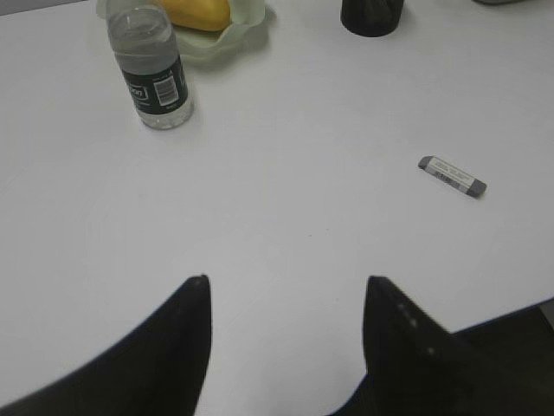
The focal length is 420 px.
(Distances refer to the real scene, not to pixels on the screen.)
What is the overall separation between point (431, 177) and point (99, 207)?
0.327 metres

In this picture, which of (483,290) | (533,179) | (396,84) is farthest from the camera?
(396,84)

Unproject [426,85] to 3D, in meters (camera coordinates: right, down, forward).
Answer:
(0.174, -0.126, 0.503)

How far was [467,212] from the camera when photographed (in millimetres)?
405

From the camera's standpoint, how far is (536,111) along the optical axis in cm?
47.8

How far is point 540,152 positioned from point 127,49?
42.1 centimetres

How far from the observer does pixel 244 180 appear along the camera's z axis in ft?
1.401

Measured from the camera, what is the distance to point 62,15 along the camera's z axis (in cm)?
58.3

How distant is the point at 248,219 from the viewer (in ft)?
1.316

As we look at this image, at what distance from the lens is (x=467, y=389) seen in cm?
6.8

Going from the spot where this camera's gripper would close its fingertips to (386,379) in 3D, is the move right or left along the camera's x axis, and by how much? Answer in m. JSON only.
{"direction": "right", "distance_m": 0.023}

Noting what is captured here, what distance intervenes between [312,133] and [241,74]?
127mm

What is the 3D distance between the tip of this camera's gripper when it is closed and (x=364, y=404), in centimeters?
23.7

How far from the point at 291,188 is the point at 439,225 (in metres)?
0.143

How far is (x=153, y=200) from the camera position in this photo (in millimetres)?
413

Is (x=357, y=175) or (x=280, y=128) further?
(x=280, y=128)

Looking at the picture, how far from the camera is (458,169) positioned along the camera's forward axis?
0.422 m

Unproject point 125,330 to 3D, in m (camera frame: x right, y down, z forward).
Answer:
(-0.122, 0.111, 0.344)

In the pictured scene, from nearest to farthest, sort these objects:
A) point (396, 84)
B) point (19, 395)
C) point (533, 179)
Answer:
point (19, 395) → point (533, 179) → point (396, 84)

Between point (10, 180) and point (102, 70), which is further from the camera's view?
point (102, 70)

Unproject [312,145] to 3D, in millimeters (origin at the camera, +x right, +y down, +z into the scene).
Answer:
(38, -50, 453)

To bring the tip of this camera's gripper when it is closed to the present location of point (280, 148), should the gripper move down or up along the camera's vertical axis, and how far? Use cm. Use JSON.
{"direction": "up", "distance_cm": 7.8}

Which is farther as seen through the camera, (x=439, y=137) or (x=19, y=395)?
(x=439, y=137)

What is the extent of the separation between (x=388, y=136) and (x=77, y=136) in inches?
13.14

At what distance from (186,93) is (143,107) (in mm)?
48

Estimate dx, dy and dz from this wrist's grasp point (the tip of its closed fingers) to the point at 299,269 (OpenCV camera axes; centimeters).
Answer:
(1.6, 3.6, 25.2)

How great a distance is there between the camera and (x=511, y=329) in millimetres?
375
